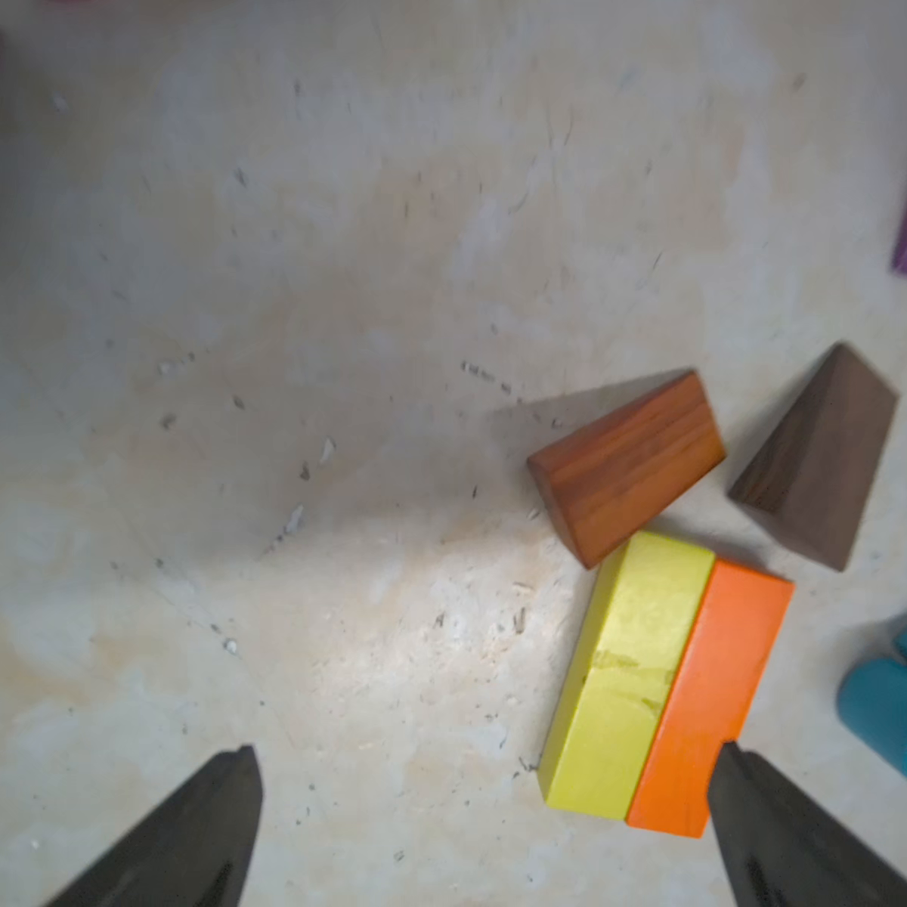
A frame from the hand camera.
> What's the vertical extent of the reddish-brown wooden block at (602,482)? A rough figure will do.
Roughly 1 inch
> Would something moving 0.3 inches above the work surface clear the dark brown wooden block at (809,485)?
No
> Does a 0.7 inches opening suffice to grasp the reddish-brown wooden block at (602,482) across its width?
No
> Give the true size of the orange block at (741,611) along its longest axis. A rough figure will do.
Roughly 3 inches
